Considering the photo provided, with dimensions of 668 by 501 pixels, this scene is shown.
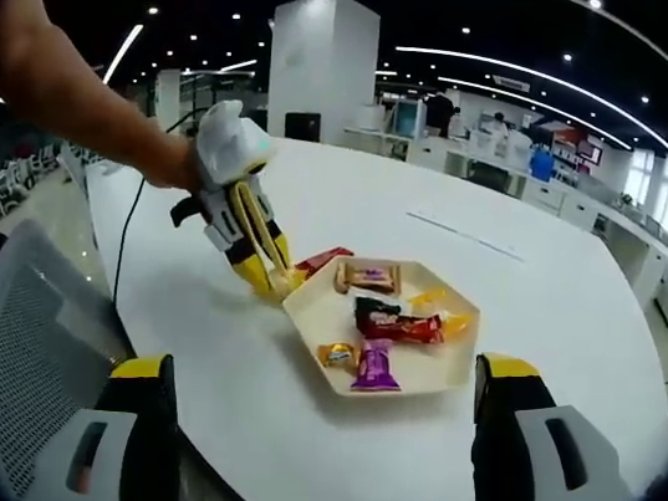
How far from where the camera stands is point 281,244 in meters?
0.32

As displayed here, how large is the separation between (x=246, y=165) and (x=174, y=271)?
206 mm

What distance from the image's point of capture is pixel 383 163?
42.57 inches

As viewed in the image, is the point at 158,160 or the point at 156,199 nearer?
the point at 158,160

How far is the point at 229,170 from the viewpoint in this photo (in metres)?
0.23

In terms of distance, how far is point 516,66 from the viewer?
2936 mm

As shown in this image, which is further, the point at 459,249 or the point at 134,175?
the point at 134,175

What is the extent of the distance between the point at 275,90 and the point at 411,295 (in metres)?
3.44

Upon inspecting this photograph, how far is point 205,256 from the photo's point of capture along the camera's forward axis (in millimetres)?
368

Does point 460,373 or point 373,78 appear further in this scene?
point 373,78

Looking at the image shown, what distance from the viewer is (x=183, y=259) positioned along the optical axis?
13.96 inches

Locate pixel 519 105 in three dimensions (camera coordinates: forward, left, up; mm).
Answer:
(4326, -4418, 3380)

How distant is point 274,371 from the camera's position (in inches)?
8.73

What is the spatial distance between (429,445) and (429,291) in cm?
19.6

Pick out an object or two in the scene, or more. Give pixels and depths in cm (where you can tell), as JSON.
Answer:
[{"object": "wide white bench", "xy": [580, 312]}, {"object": "white square pillar", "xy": [325, 57], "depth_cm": 235.9}]

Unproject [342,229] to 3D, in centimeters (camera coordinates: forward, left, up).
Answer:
(49.1, -1.6, 4.0)

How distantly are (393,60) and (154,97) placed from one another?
5.58 m

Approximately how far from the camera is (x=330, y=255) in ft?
1.25
